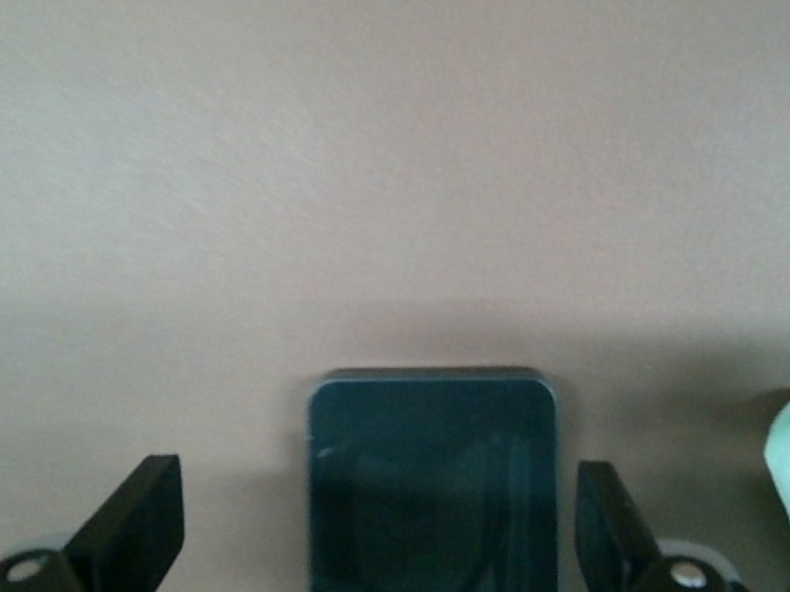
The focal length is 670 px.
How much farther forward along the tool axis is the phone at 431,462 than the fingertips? Roughly 3.1 cm.
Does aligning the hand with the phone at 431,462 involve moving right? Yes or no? yes
